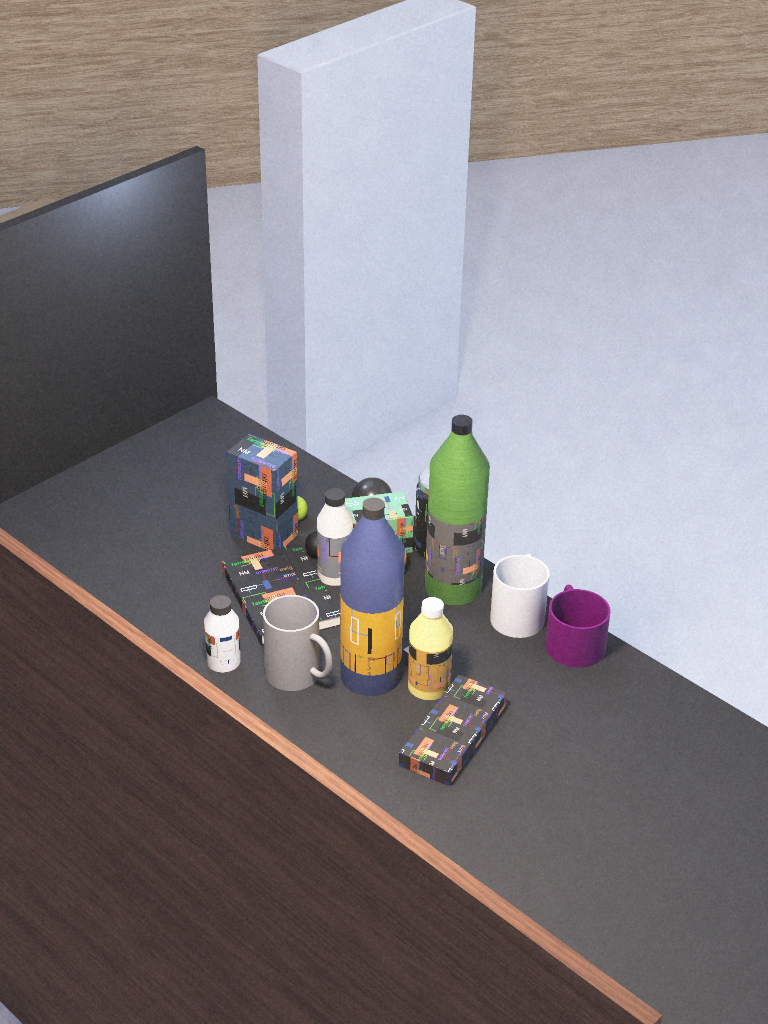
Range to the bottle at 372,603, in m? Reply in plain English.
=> About 2.33 meters from the camera.
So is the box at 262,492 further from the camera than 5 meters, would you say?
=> no
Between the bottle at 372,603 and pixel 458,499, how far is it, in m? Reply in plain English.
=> Straight line: 0.24 meters.
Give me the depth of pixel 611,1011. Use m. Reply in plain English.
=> About 1.67 meters from the camera.
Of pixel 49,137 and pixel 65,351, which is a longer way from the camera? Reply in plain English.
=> Pixel 49,137, it's more distant.
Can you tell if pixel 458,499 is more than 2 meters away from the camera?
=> yes
